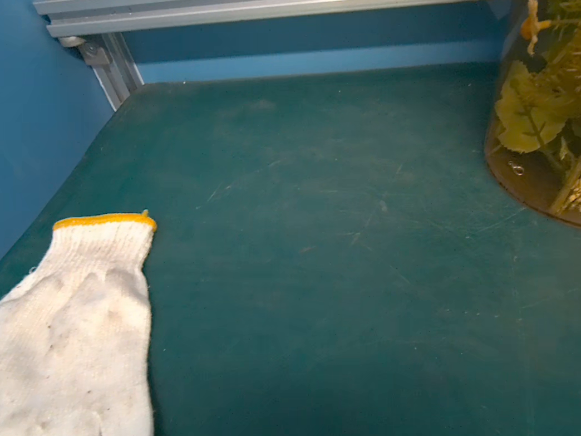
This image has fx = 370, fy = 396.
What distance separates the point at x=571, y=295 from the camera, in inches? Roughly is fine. about 7 in
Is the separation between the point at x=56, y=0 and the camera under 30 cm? nope
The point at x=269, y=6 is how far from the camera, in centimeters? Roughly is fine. about 35 cm
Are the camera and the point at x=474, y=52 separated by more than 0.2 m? yep
